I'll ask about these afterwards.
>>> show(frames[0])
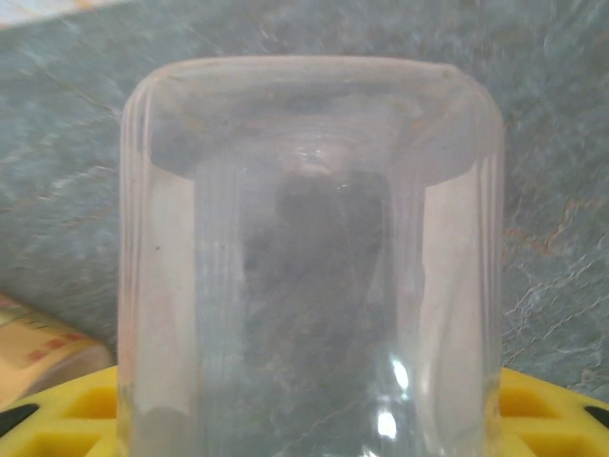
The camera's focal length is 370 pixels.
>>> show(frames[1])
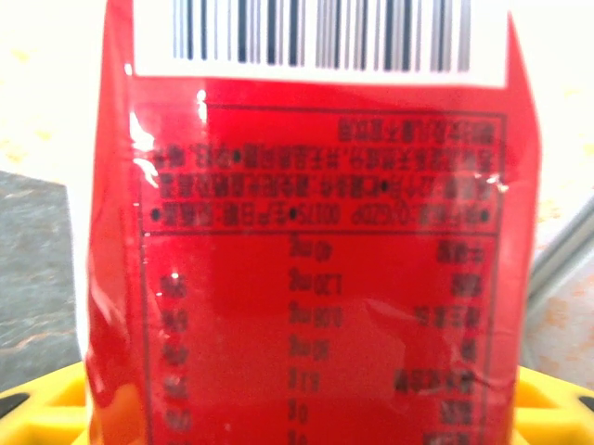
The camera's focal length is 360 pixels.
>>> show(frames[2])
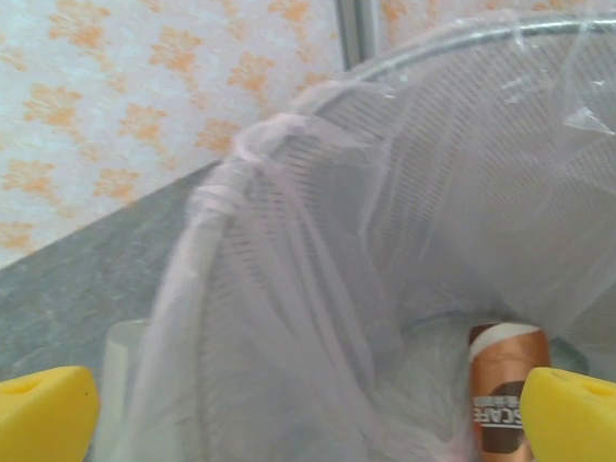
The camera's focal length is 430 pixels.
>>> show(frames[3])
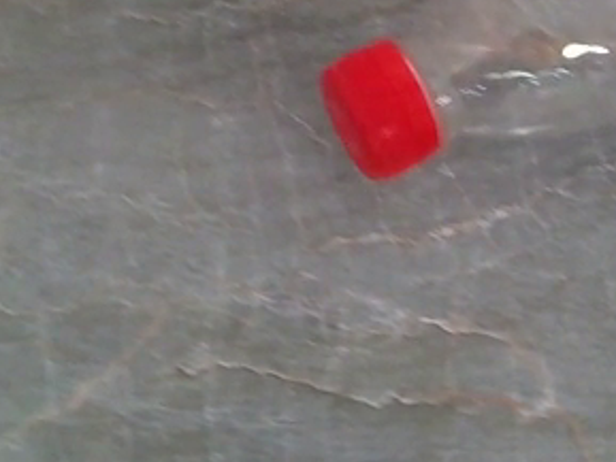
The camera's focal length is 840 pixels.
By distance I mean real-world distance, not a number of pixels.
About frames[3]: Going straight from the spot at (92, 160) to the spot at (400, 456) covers 11.4 centimeters.
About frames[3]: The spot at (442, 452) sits 22.8 centimeters from the camera.
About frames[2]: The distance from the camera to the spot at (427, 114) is 19.2 centimeters.
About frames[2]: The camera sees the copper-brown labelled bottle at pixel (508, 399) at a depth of 27.9 centimeters.
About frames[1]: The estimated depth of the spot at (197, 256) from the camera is 5.4 centimeters.
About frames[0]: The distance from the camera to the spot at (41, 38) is 28.4 centimeters.
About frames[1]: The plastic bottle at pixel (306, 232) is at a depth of 5.4 centimeters.
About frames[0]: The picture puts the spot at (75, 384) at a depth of 6.9 centimeters.
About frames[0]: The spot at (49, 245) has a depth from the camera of 23.0 centimeters.
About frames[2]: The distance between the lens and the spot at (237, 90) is 52.5 centimeters.
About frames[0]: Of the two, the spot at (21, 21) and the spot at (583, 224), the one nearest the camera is the spot at (583, 224).
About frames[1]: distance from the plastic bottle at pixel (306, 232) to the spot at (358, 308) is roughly 1.4 centimeters
